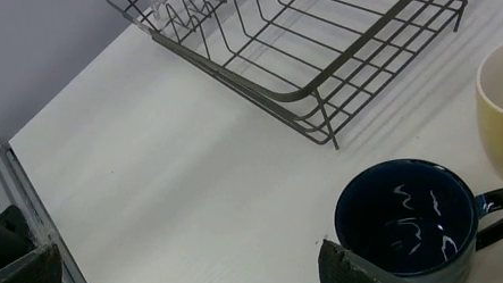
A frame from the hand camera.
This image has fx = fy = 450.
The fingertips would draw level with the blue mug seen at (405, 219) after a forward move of 13 centimetres.
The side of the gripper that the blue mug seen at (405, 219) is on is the right.
